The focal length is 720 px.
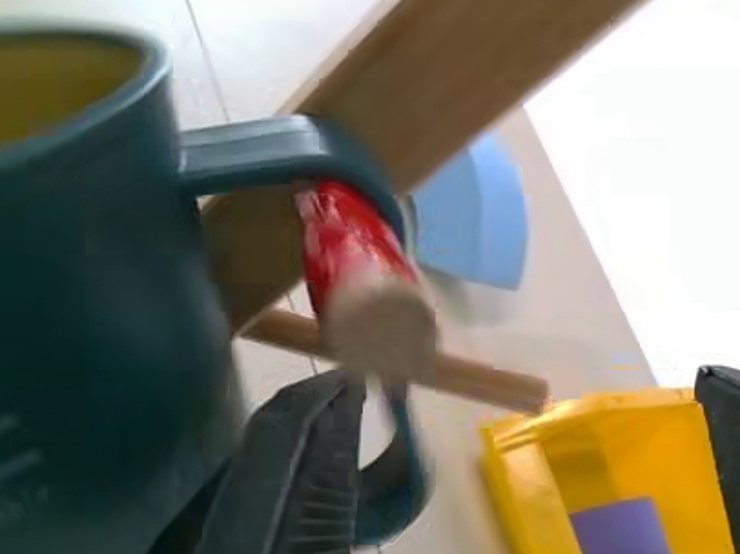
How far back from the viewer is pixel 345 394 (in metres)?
0.089

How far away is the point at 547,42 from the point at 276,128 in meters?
0.046

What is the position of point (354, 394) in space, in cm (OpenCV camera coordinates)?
(-0.2, 1.5, 9.3)

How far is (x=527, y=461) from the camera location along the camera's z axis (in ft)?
1.220

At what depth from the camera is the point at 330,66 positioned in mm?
120

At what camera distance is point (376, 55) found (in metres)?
0.115

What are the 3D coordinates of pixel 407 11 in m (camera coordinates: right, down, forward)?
(0.006, -0.039, 0.110)

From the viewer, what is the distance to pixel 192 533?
0.220 ft

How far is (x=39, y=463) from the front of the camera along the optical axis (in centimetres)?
7.5

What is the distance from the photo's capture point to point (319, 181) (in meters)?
0.100

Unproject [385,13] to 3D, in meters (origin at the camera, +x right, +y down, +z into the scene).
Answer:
(0.003, -0.039, 0.112)

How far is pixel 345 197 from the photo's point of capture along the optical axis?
0.316ft

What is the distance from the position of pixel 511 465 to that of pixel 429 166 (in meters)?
0.274

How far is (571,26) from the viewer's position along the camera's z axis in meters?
0.113

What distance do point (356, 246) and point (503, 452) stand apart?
1.037 ft

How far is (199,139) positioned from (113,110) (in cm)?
2.3
